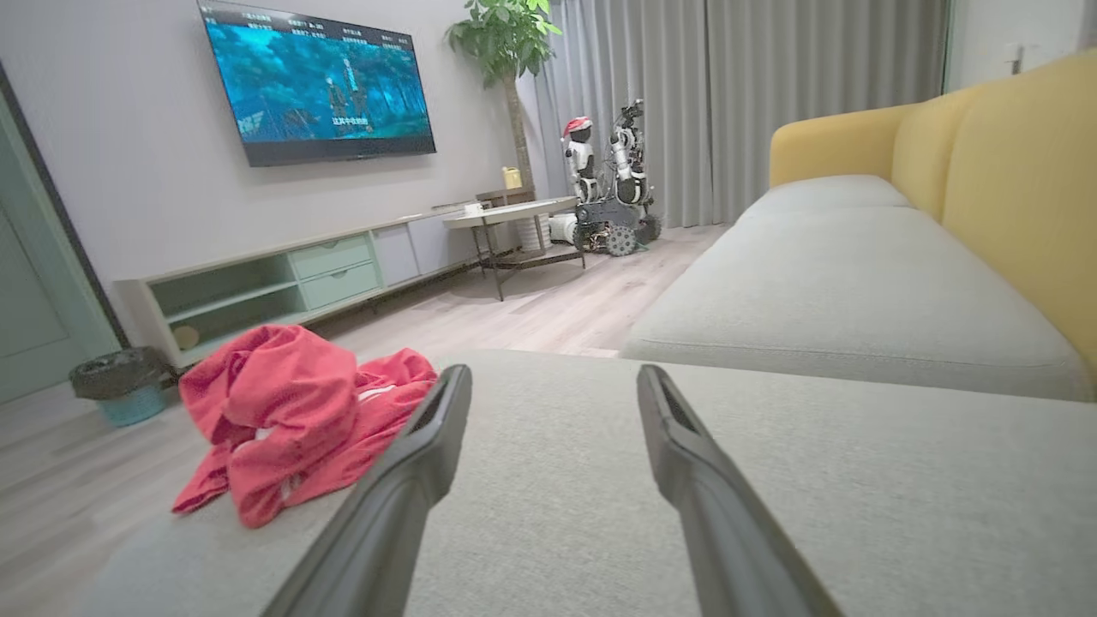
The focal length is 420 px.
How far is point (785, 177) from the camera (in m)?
2.48
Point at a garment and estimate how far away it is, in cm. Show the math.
Pixel: (287, 411)
Edge pixels: (282, 510), (317, 336)
Size in the image = √((317 − 282)² + (510 − 336)²) = 177 px
Actual size ≈ 15.8 cm
Distance from the camera = focal length × actual size / size in the image = 420 × 15.8 / 177 = 37.5 cm
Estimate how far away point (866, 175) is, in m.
2.18
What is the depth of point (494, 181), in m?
3.56
